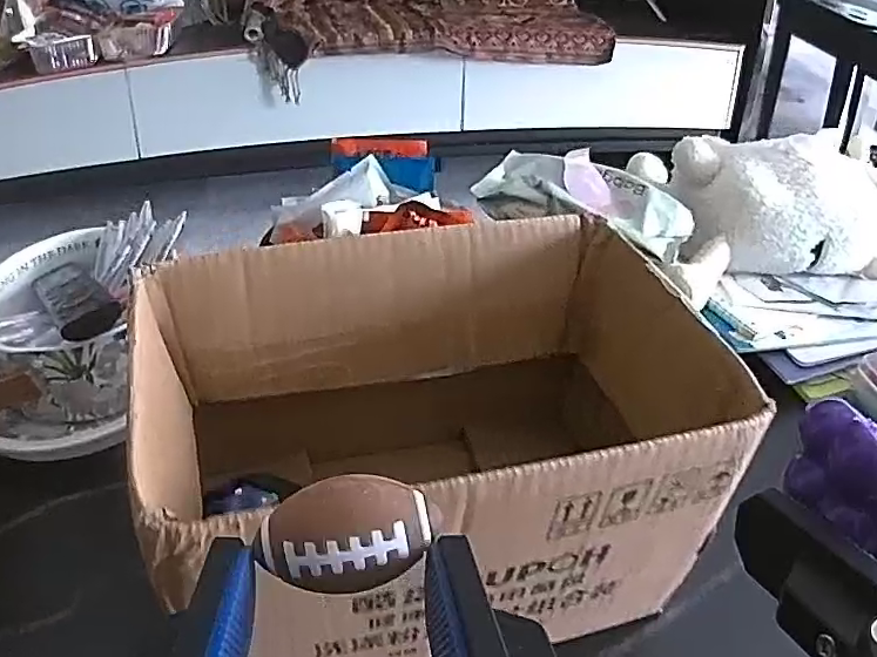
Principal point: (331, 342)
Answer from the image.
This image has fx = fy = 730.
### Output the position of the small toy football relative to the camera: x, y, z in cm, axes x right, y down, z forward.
(0.2, 2.7, 11.7)

